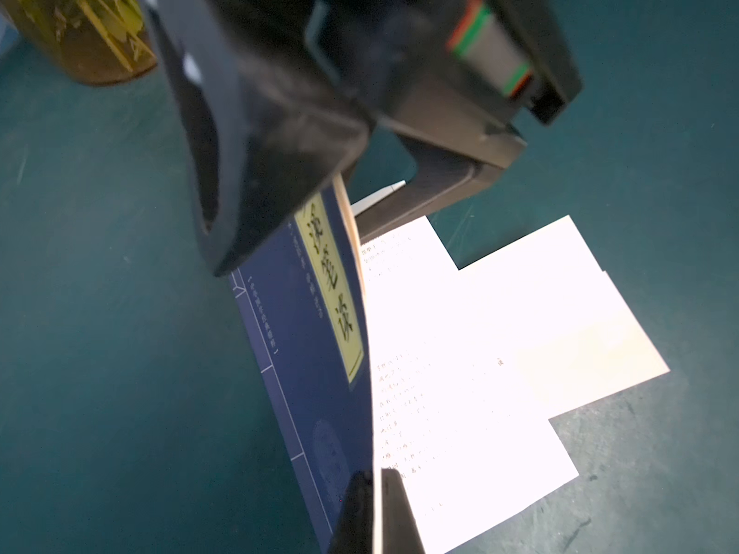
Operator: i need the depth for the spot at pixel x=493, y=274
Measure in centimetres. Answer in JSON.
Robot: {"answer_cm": 18.1}
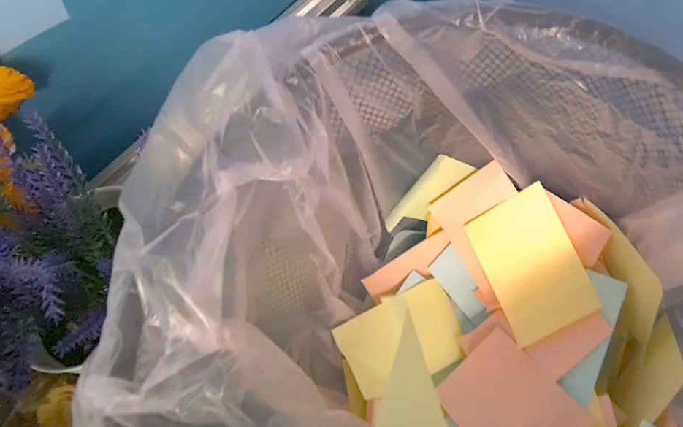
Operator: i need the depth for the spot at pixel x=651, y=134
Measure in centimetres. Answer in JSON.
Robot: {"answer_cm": 16.7}
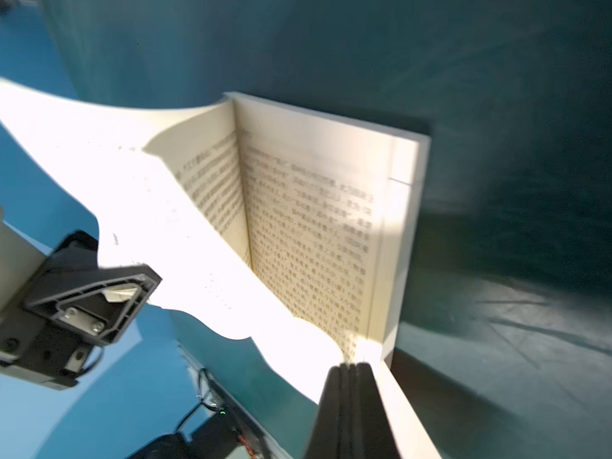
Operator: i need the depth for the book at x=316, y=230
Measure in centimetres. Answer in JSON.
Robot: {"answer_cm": 15.2}
